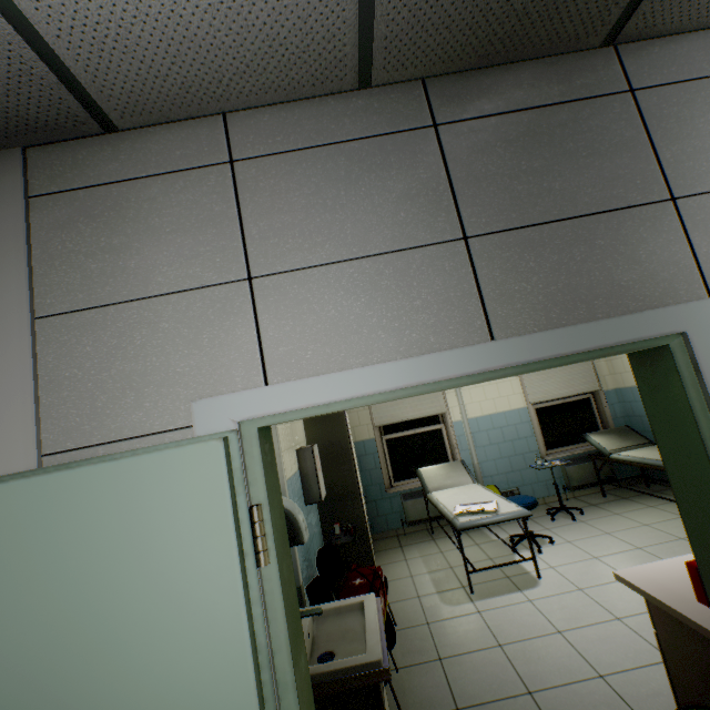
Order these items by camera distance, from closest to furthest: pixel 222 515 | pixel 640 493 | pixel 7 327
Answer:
pixel 222 515 → pixel 7 327 → pixel 640 493

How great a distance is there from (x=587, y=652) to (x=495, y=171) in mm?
3386

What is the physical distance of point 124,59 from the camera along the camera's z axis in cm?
114

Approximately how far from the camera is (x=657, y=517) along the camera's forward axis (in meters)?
4.58

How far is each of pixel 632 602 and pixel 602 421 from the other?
3.82m

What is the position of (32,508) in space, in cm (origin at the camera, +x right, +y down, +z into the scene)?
(-93, 44, 102)

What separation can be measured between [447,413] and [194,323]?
214 inches

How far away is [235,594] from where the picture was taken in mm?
1028

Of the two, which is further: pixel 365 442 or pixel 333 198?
pixel 365 442

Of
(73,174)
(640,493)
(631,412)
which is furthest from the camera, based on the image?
(631,412)

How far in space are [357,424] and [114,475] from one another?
5.20 metres

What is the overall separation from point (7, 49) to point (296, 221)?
0.95 metres

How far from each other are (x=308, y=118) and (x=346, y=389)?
3.59ft

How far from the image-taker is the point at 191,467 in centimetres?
108

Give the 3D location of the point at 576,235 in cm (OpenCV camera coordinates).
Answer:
(83, -45, 133)

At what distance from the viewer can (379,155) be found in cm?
139

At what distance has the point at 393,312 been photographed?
1.28 m

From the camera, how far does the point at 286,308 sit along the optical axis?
128 centimetres

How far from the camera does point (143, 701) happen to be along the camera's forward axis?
37.8 inches

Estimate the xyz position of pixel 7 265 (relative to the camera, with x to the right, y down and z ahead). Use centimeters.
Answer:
(-126, -32, 129)

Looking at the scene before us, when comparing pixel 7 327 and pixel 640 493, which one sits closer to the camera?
pixel 7 327

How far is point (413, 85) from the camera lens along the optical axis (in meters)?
1.44
